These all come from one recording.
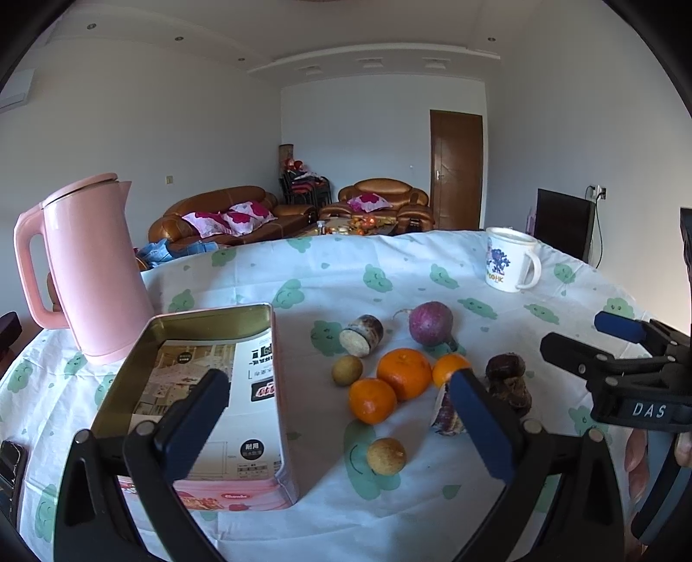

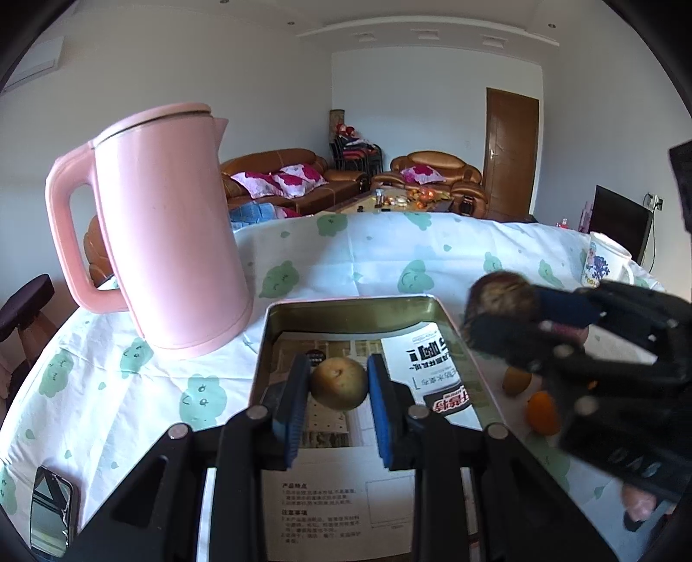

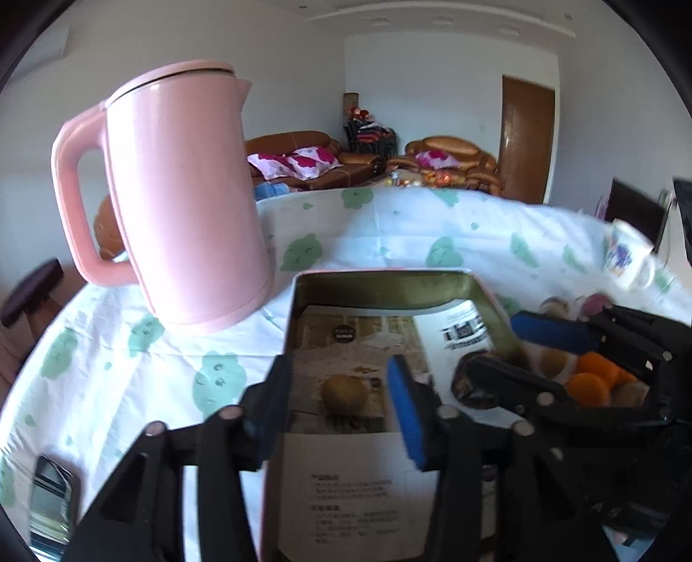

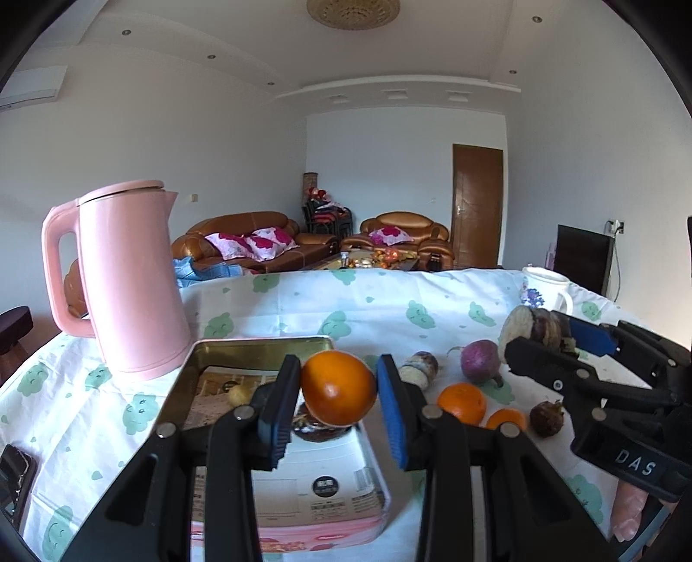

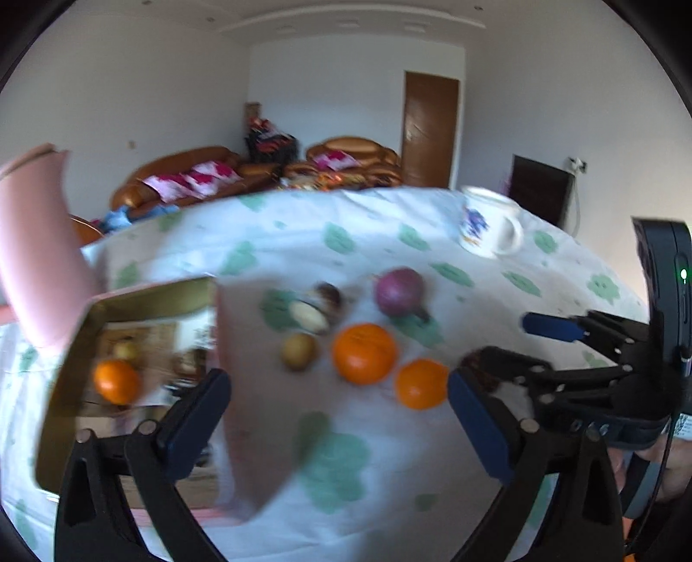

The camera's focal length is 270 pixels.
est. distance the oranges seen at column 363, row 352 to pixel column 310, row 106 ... 449.2 cm
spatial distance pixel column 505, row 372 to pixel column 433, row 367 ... 5.0 cm
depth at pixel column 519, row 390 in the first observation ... 17.2 cm
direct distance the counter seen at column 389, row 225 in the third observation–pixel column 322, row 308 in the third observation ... 16.6 cm
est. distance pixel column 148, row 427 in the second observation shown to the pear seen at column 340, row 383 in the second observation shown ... 18.1 cm
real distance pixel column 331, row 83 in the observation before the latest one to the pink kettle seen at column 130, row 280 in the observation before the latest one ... 418.7 cm
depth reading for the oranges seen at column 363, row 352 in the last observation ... 17.3 cm
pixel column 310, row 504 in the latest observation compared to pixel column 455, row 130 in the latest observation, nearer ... pixel column 310, row 504 in the latest observation
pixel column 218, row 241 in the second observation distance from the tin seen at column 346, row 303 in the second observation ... 13.3 cm
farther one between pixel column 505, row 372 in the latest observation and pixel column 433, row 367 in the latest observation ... pixel column 433, row 367 in the latest observation
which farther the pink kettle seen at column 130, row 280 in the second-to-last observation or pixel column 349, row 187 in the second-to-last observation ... pixel column 349, row 187 in the second-to-last observation
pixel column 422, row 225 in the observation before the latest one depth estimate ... 370.4 cm
